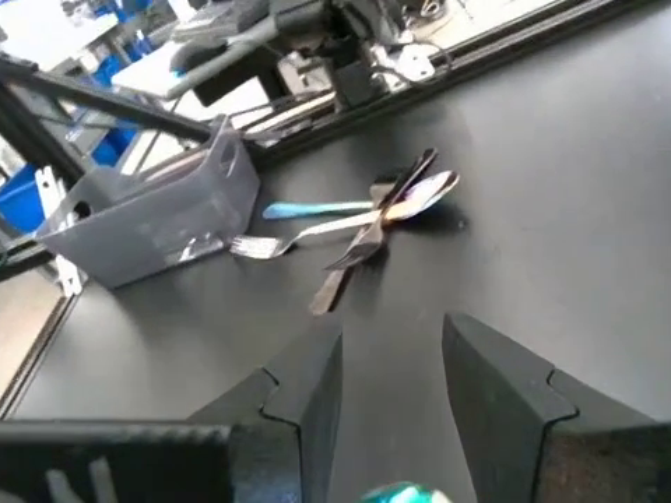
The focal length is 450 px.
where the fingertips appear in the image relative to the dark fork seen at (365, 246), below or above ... below
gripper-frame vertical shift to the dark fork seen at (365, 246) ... 6.1 cm down
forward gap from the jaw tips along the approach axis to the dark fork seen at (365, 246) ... 23.2 cm
